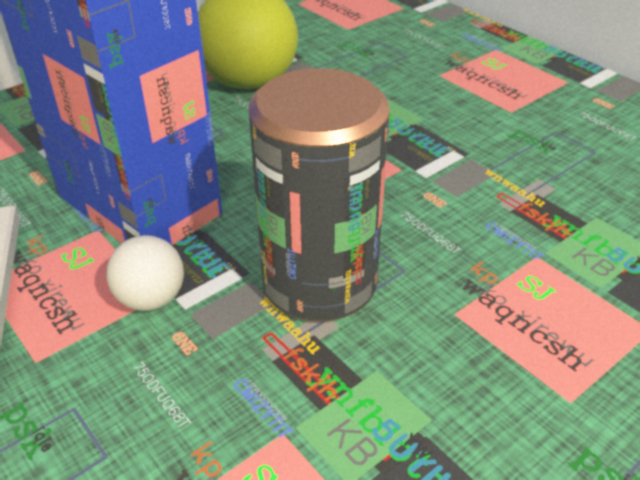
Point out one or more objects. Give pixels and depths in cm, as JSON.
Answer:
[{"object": "ball", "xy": [145, 273], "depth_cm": 36.7}]

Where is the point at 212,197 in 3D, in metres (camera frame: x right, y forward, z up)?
(-0.067, 0.442, 0.027)

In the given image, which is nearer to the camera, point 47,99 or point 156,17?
point 156,17

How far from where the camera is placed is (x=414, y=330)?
1.254ft

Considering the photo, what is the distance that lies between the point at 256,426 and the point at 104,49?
0.635 feet

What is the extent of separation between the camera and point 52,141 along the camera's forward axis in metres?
0.43

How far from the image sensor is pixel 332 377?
14.13 inches

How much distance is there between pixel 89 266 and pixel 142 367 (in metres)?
0.09

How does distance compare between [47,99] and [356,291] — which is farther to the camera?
[47,99]

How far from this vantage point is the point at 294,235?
344mm

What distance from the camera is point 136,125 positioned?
0.37 meters

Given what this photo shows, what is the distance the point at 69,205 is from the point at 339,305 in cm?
20.5

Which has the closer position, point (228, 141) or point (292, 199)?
point (292, 199)

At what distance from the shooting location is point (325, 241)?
1.127 feet

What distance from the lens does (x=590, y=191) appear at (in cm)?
47.4

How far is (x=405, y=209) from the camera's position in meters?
0.46

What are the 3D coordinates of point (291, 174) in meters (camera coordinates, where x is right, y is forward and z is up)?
(-0.013, 0.320, 0.030)

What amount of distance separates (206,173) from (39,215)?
11.9cm
